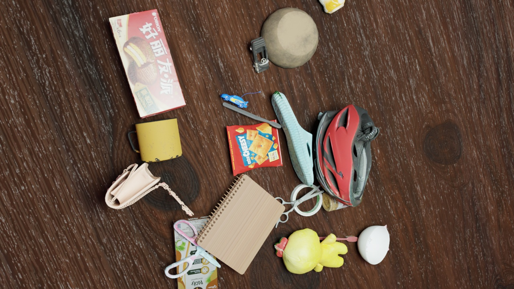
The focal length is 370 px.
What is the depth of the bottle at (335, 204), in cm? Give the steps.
Edges: (323, 192), (347, 207)
Real span across the line of sight ≈ 8.2 cm
Apparent span = √((347 − 323)² + (207 − 192)²) = 28 px
Distance from the camera = focal length × real span / apparent span = 370 × 8.2 / 28 = 108.4 cm
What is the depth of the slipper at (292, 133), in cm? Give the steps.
Edges: (279, 91), (311, 185)
Real span across the line of sight ≈ 26.5 cm
Apparent span = √((311 − 279)² + (185 − 91)²) = 99 px
Distance from the camera = focal length × real span / apparent span = 370 × 26.5 / 99 = 99.0 cm
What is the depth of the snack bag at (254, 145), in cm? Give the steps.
Edges: (229, 152), (280, 145)
Real span across the line of sight ≈ 13.7 cm
Apparent span = √((280 − 229)² + (152 − 145)²) = 51 px
Distance from the camera = focal length × real span / apparent span = 370 × 13.7 / 51 = 99.4 cm
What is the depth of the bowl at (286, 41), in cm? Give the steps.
Edges: (289, 7), (289, 68)
Real span across the line of sight ≈ 16.3 cm
Apparent span = 68 − 7 = 61 px
Distance from the camera = focal length × real span / apparent span = 370 × 16.3 / 61 = 98.9 cm
